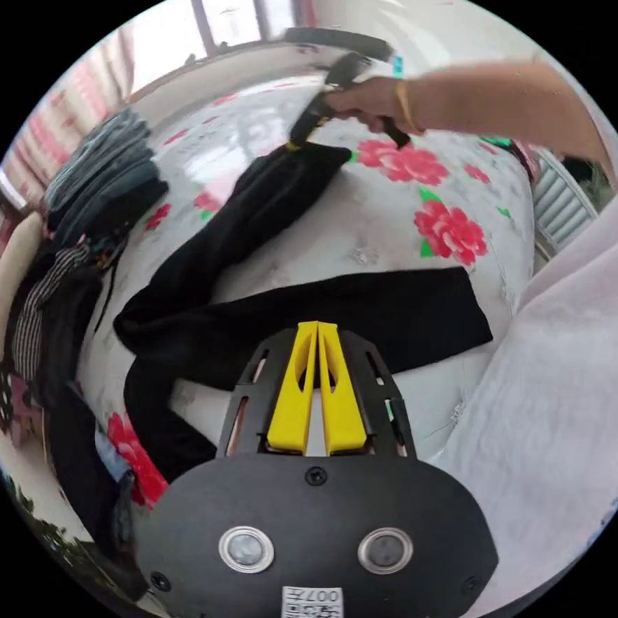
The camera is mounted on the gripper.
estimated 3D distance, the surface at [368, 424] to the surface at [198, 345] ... 8.9 inches
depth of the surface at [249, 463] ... 1.8 inches
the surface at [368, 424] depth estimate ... 2.4 inches
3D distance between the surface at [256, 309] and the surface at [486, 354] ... 11.9 inches
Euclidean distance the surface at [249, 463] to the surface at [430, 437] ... 8.6 inches
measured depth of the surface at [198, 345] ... 8.8 inches
